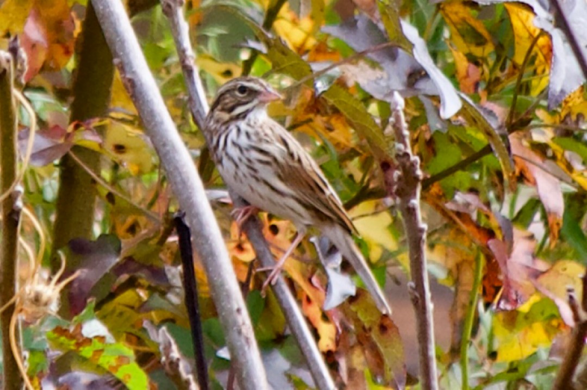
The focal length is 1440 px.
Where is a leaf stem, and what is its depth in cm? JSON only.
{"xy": [470, 321], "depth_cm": 76.3}
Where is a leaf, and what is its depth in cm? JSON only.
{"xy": [331, 95], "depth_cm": 67.4}
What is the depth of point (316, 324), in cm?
70.4
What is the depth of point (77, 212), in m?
0.77
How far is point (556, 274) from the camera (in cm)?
73.5
